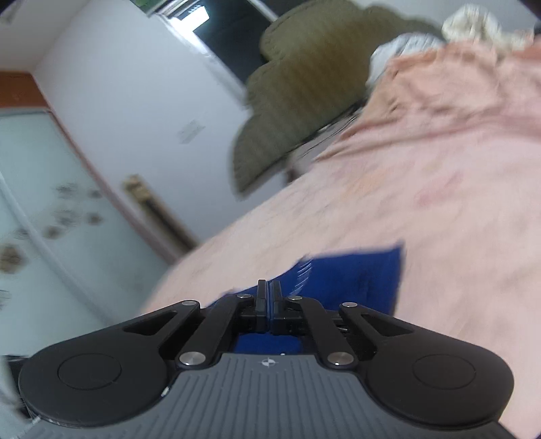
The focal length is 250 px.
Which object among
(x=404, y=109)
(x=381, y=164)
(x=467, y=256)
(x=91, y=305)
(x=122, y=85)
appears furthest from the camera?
(x=122, y=85)

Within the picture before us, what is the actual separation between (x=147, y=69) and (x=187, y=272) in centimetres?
151.2

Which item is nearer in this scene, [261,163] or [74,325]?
[74,325]

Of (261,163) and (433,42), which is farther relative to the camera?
(261,163)

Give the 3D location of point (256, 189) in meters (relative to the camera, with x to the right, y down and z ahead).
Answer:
(-0.084, -0.254, 1.685)

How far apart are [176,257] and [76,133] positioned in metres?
1.337

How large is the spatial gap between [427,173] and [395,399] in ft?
1.249

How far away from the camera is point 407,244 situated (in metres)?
0.264

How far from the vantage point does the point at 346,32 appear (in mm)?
1270

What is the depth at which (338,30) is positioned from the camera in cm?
126.7

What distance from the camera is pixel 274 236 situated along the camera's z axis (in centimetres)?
56.6

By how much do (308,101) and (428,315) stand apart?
1.556m

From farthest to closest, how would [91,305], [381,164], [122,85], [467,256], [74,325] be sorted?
[122,85] > [91,305] > [74,325] > [381,164] > [467,256]

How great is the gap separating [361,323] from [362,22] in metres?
1.978

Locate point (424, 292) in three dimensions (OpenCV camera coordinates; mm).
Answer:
(148, 62, 201)

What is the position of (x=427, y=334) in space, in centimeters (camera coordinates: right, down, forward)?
(4.8, 3.3, 6.0)

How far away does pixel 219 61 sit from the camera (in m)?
1.420

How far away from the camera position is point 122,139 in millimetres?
1525

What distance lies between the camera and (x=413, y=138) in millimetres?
422

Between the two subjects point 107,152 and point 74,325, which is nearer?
point 74,325

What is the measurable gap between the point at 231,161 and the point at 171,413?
5.473ft

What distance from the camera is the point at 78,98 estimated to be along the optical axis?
1.369 meters

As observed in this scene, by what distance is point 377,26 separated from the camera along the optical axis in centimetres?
123.6
